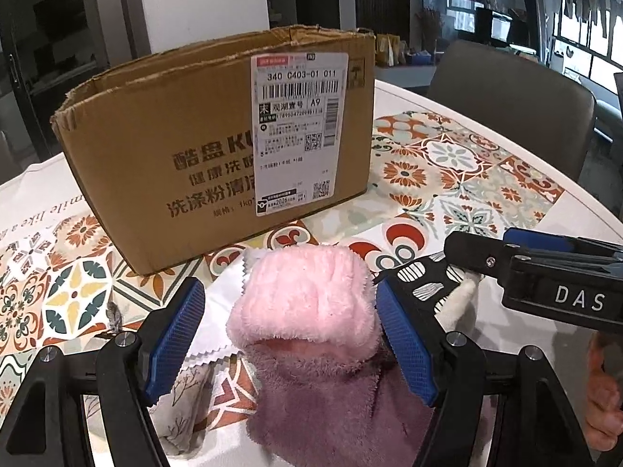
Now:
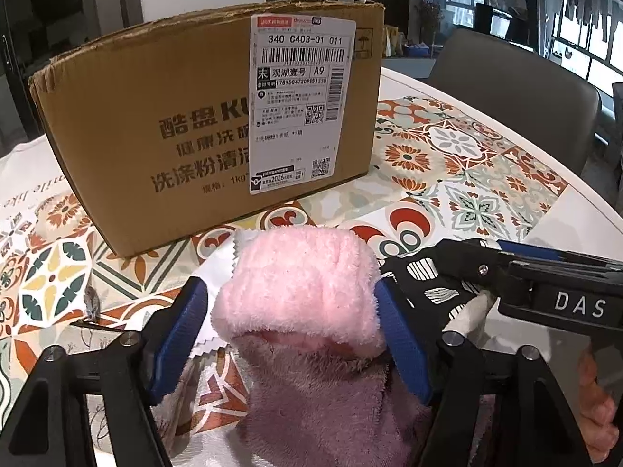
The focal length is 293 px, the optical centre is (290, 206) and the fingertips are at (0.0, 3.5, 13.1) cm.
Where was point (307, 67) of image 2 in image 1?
[304, 100]
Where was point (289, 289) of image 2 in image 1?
[289, 301]
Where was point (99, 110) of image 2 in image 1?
[118, 147]
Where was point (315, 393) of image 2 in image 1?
[315, 393]
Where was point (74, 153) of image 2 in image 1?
[96, 184]
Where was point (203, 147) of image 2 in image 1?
[213, 176]
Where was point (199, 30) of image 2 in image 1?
[205, 72]
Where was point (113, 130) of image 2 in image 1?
[131, 164]
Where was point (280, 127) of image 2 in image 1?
[281, 155]
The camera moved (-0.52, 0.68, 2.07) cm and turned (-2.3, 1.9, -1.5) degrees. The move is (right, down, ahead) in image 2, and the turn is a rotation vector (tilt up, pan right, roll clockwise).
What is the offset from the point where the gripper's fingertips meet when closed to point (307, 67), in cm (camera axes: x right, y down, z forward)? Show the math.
Same point in image 1: (304, 100)
Lens distortion: too large to triangulate
Depth ≈ 16.8 cm
Right of the camera ≈ 1.1 cm
Down from the camera ≈ -8.7 cm
Offset = (right, down, depth) - fingertips = (1.1, -8.7, 16.8) - (0.0, 3.5, 13.1) = (1.1, -12.2, 3.7) cm
Would closing now pinch that exact spot? no
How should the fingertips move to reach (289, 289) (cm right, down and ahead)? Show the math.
Same point in image 1: (289, 301)
Lens distortion: small
With the camera's turn undone = (289, 301) rotated by (2.3, -1.9, 1.5) degrees = (277, 288)
Shift in x = 277 - 289 = -12 px
Pixels from centre = 277 - 290 = -13 px
Depth = (focal length * move right - pixels from centre * move ahead) / shift = (293 * (-0.52) - (-13) * 2.07) / (-12) = (-152.36 - (-26.91)) / (-12) = -125.45 / (-12) = 10.5 cm
Right of the camera ≈ 0.0 cm
Down from the camera ≈ 3.1 cm
Offset = (right, down, depth) - fingertips = (0.0, 3.1, 10.5) - (0.0, 3.5, 13.1) = (0.0, -0.4, -2.6) cm
Would closing now pinch that exact spot? maybe
